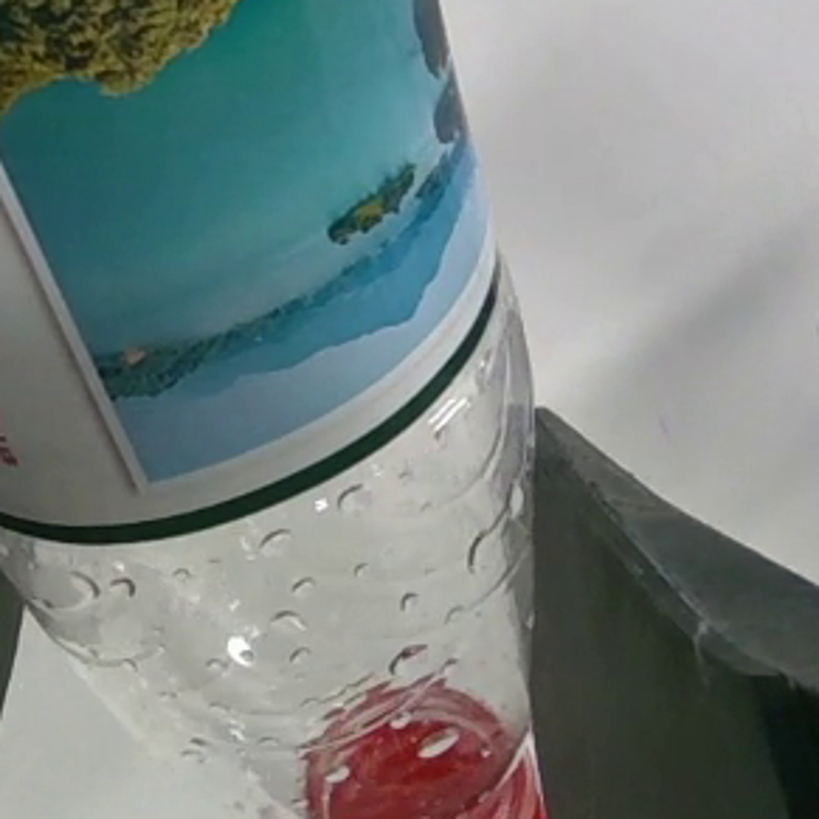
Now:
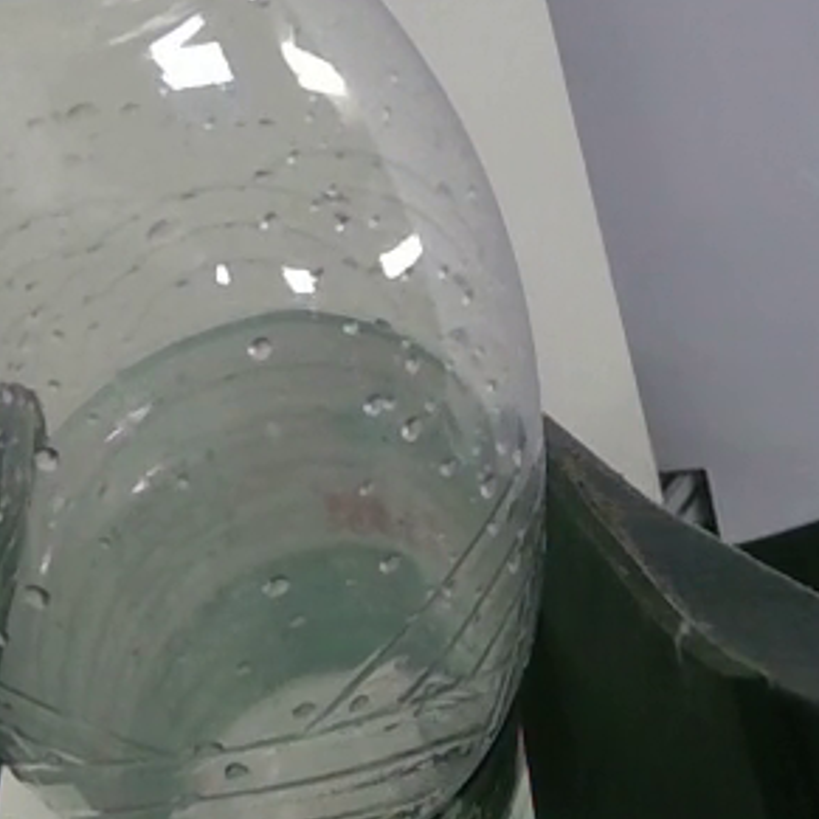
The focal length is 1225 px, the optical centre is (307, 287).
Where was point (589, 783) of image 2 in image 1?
on the gripper
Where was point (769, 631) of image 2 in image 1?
on the gripper
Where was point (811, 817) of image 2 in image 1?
on the gripper
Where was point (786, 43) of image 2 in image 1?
out of view
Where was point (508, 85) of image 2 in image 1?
out of view
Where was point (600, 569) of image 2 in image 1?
on the gripper
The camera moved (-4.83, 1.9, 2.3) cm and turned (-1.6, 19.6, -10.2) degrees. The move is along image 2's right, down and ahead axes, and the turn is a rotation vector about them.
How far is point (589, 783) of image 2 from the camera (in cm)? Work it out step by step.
Same point in image 1: it moves with the camera, so can't triangulate
Depth by eye ~ 9.4 cm
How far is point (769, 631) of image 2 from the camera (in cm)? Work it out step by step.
Same point in image 1: it moves with the camera, so can't triangulate
Depth by eye ~ 7.8 cm
